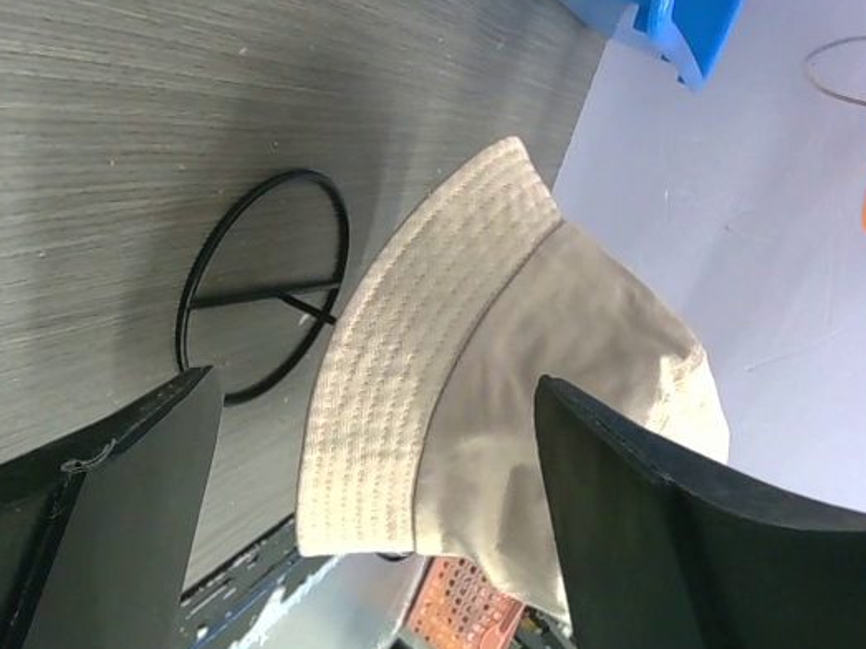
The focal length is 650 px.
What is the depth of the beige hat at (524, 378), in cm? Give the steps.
Physical size ≈ 17.2 cm
Opposite edges: (345, 552), (632, 275)
Apparent size = √((632 − 345)² + (552 − 275)²) = 399 px
Depth = focal length × physical size ÷ apparent size = 650 × 17.2 ÷ 399 = 28.0 cm
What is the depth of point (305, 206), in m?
0.368
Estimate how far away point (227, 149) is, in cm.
29.6
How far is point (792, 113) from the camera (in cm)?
73.3
